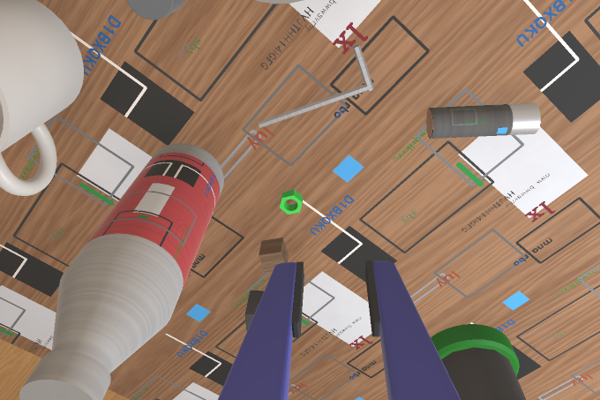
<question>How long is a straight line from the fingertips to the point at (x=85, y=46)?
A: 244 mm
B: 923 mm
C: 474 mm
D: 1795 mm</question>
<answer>A</answer>
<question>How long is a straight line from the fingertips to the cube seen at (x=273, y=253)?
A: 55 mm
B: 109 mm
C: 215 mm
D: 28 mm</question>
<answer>C</answer>
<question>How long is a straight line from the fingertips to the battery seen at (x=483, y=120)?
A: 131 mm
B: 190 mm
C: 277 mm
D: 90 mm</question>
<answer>B</answer>
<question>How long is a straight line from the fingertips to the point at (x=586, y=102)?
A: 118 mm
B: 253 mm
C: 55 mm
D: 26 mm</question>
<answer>B</answer>
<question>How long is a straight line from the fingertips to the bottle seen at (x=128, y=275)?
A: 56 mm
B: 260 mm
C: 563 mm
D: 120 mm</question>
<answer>D</answer>
